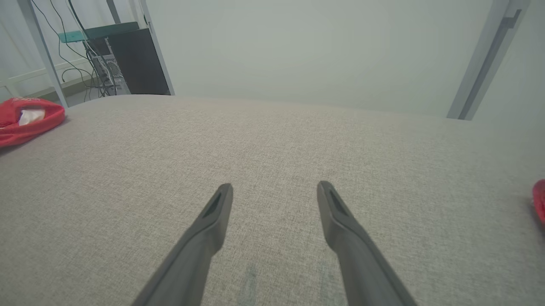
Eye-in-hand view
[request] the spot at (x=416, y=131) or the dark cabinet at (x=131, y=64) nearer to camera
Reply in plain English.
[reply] Of the spot at (x=416, y=131) and the dark cabinet at (x=131, y=64), the one in front from the camera's view is the spot at (x=416, y=131).
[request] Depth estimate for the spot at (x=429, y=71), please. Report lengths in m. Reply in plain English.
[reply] From the viewpoint of this photo, the spot at (x=429, y=71) is 0.525 m away.
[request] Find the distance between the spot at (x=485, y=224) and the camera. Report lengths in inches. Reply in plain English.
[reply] Looking through the camera, the spot at (x=485, y=224) is about 6.0 in away.
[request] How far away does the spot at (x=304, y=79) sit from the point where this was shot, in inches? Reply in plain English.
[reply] The spot at (x=304, y=79) has a depth from the camera of 25.6 in.
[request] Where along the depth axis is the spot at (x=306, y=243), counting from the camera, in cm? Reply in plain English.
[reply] From the viewpoint of this photo, the spot at (x=306, y=243) is 14.8 cm away.
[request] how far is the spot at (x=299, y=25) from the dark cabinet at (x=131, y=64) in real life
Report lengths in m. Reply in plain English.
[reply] The spot at (x=299, y=25) lies at a distance from the dark cabinet at (x=131, y=64) of about 1.330 m.
